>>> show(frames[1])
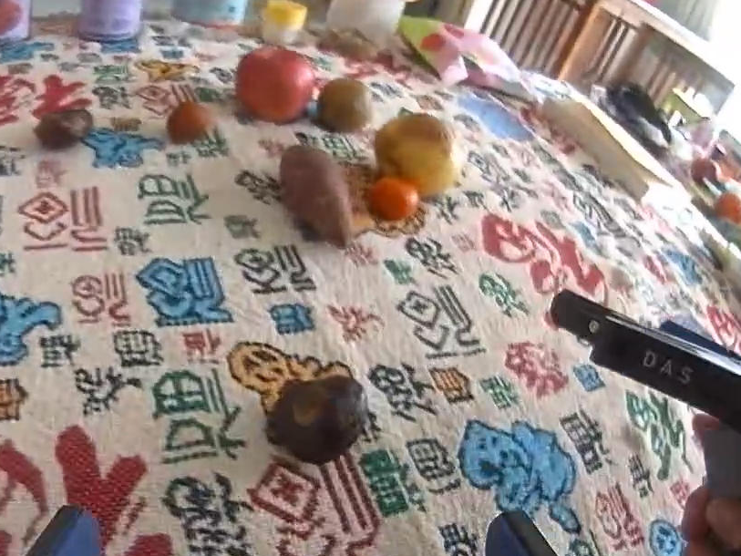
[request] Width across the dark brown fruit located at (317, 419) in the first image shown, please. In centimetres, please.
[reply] 4.5 centimetres.
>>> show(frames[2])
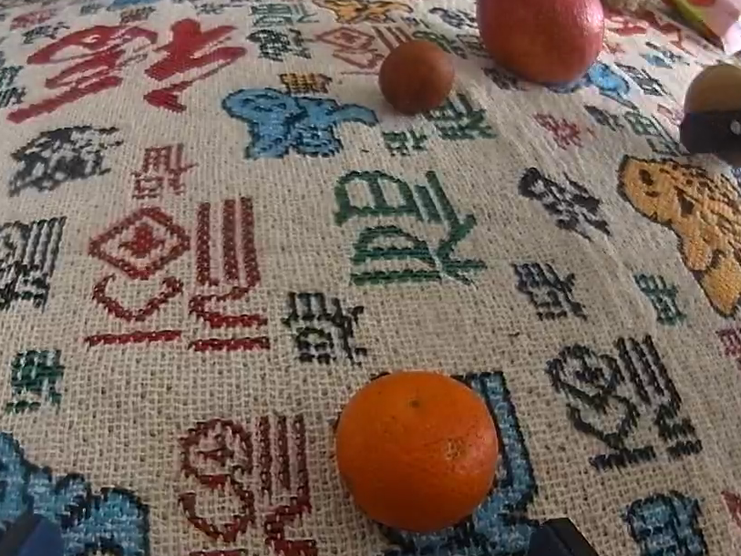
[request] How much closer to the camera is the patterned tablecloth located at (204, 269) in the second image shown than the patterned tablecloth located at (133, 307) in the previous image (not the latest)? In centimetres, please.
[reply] 12.1 centimetres.
